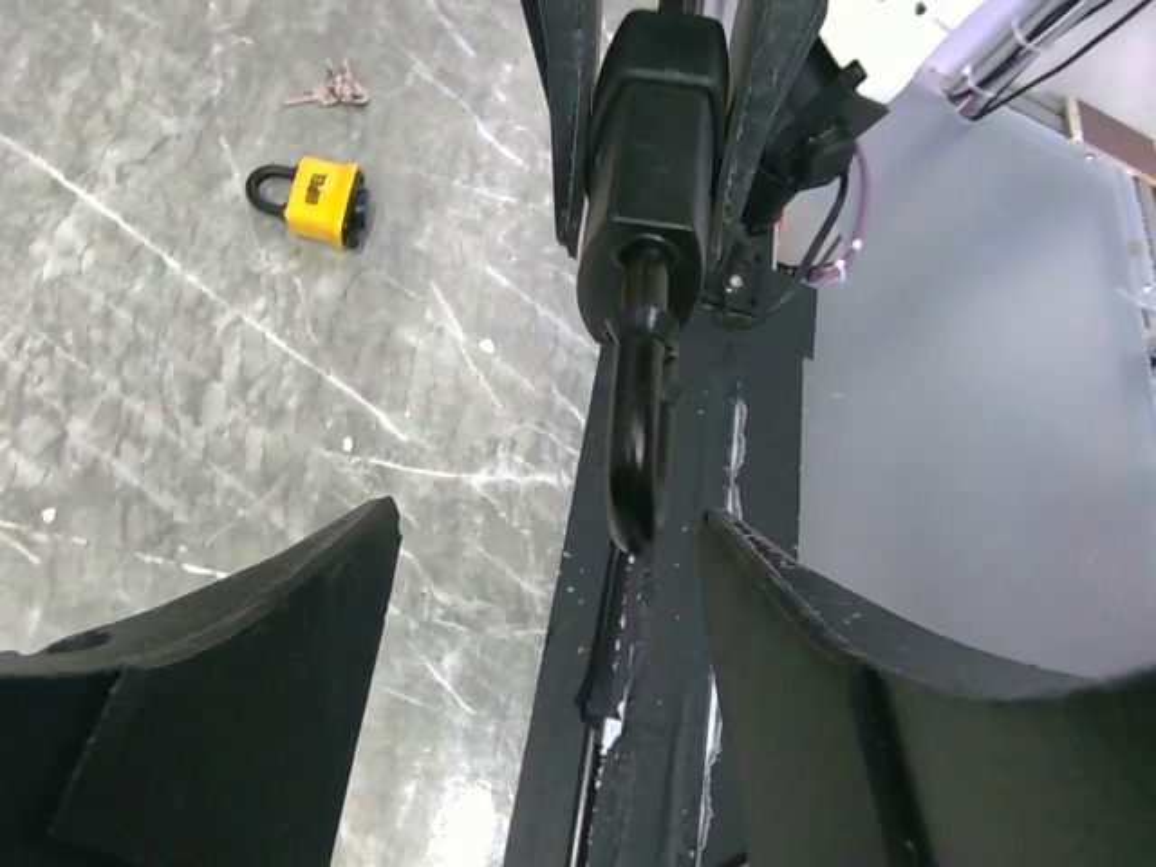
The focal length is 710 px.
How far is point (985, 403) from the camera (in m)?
0.573
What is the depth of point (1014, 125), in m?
0.737
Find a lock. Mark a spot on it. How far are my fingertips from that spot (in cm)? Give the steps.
Where the fingertips would meet: pixel (547, 522), depth ≈ 14.9 cm
Lock: pixel (327, 206), depth ≈ 41.0 cm
Forward = object depth - fingertip depth = 41.0 - 14.9 = 26.1 cm
Right of the fingertips ≈ -13.9 cm
Down from the fingertips ≈ -15.2 cm
Distance = sqrt(forward^2 + right^2 + down^2) = sqrt(26.1^2 + (-13.9)^2 + (-15.2)^2) = 33.2 cm
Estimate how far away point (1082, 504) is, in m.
0.570
